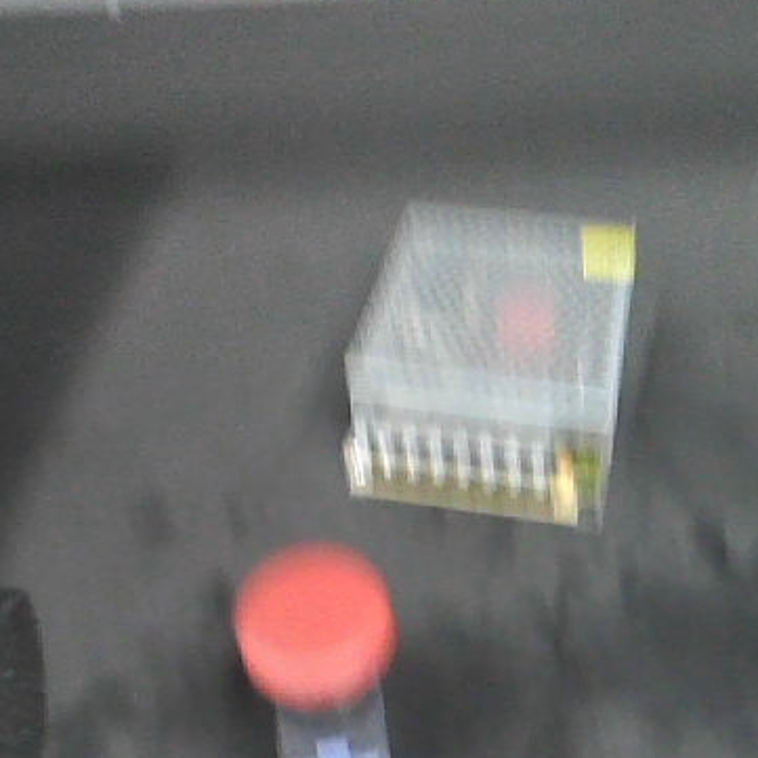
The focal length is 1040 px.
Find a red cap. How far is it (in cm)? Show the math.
Position in the image: (316, 628)
Opposite edges: (240, 645), (389, 608)
Apparent size = sqrt((389 - 240)^2 + (645 - 608)^2) = 154 px
Actual size: about 3.8 cm
Depth = focal length * actual size / apparent size = 1040 * 3.8 / 154 = 25.7 cm
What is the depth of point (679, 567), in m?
0.367
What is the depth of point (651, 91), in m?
0.631
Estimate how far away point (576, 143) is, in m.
0.587
